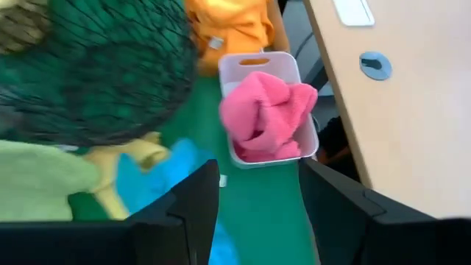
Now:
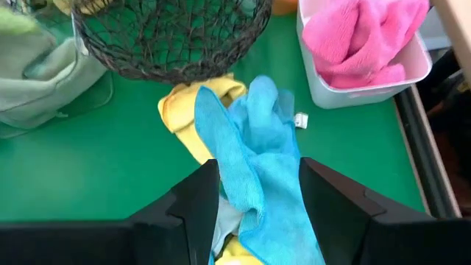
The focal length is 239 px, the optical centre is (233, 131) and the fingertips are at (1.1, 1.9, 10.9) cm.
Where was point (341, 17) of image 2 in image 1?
[246, 107]
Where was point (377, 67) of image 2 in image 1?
[278, 144]
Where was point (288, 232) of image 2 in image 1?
out of view
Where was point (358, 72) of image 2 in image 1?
[262, 148]
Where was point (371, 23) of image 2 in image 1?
[269, 114]
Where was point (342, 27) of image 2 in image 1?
[247, 115]
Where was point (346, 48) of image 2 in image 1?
[251, 131]
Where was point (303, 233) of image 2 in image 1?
out of view
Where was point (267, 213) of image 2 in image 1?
out of view
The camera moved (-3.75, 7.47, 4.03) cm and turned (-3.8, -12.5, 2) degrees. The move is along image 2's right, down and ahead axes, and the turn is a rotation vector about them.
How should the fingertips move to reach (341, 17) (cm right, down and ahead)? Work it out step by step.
Match in image 1: (246, 107)
Lens distortion: small
With the camera's turn undone = (246, 107) rotated by (3.8, 12.5, -2) degrees = (299, 88)
Parallax in y = 88 − 17 = 71 px
Pixels from centre = 88 − 131 = -43 px
Depth = (focal length × move down − pixels from centre × move ahead) ÷ parallax = (239 × 7.47 − (-43) × 4.03) ÷ 71 = (1785.33 − (-173.29)) ÷ 71 = 1958.62 ÷ 71 = 27.6 cm
Right of the camera ≈ 12.6 cm
Down from the camera ≈ -13.3 cm
From the fingertips = (right, down, depth) − fingertips = (12.6, -13.3, 27.6) − (1.1, 1.9, 10.9) = (11.5, -15.2, 16.7) cm
Would closing now pinch that exact spot? no
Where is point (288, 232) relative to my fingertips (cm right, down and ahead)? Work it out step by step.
Match in image 1: out of view, so can't triangulate
Depth ≈ 28.1 cm
Right of the camera = (x − centre x) × depth ÷ focal length = (288 − 233) × 28.1 ÷ 239 = 6.5 cm
Down from the camera = (y − centre y) × depth ÷ focal length = (232 − 131) × 28.1 ÷ 239 = 11.9 cm
From the fingertips = (right, down, depth) − fingertips = (6.5, 11.9, 28.1) − (1.1, 1.9, 10.9) = (5.4, 10.0, 17.2) cm
Would closing now pinch that exact spot? no
